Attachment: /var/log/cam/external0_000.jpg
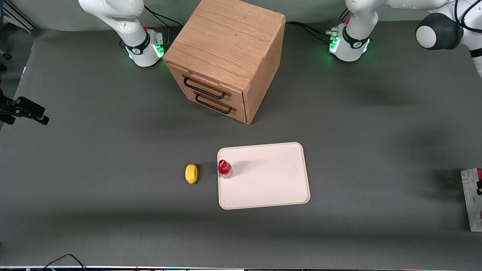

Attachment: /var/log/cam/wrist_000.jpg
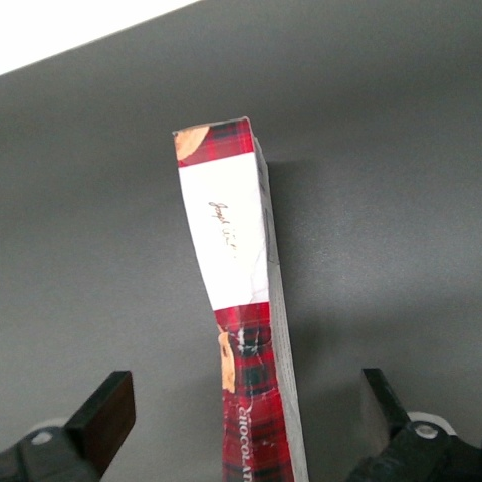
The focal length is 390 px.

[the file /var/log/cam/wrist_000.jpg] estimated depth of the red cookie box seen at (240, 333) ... 18.3 centimeters.
